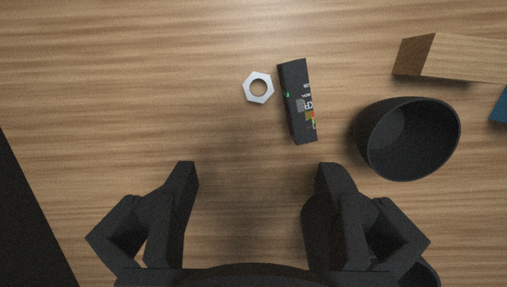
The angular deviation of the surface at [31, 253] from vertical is 0 degrees.
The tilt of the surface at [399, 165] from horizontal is 80 degrees.
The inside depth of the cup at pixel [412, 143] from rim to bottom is 3 centimetres.
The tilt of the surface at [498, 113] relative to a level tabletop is 90 degrees.
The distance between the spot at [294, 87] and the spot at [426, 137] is 10 centimetres.
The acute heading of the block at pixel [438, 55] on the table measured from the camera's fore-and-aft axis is 86 degrees.
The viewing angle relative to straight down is 21 degrees.
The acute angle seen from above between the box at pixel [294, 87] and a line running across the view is 76 degrees.
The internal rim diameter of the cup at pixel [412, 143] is 5 centimetres.
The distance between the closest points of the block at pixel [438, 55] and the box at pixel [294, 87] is 6 centimetres.
